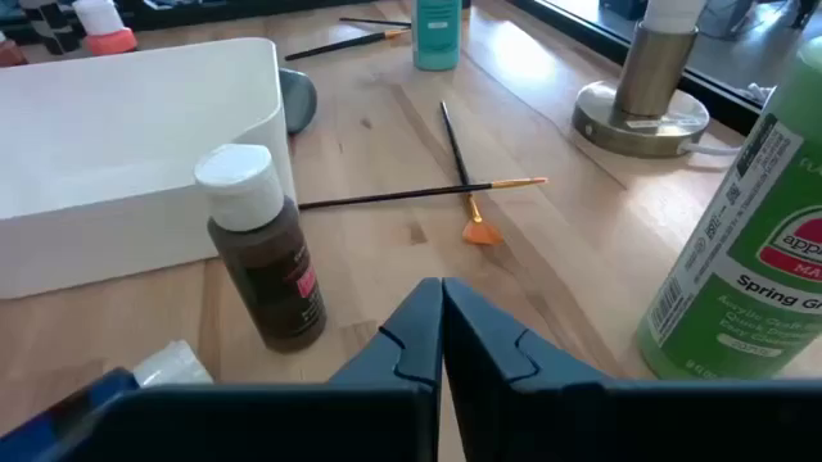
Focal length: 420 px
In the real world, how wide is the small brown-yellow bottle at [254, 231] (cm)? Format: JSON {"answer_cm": 3.2}
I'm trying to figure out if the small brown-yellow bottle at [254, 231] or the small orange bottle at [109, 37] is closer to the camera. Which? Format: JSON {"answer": "small brown-yellow bottle"}
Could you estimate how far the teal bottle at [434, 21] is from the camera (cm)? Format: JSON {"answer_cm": 40.0}
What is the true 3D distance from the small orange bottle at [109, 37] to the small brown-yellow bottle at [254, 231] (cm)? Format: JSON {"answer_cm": 29.2}
